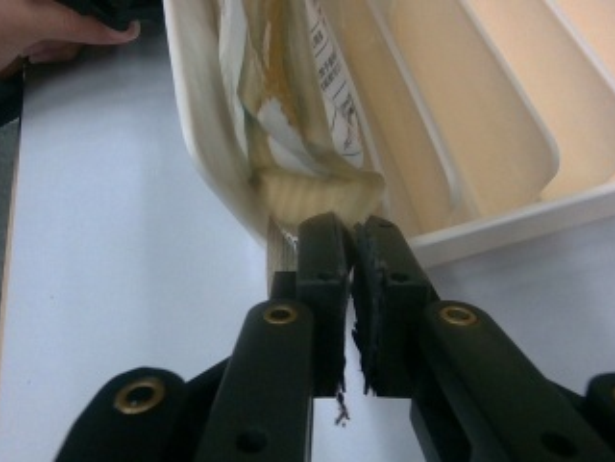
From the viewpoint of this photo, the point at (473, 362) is 6 cm away.
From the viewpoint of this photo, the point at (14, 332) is 19 cm away.
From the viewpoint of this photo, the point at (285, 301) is 7 cm away.
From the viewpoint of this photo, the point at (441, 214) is 17 cm away.
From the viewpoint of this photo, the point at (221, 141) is 9 cm away.
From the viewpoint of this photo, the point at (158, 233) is 20 cm away.
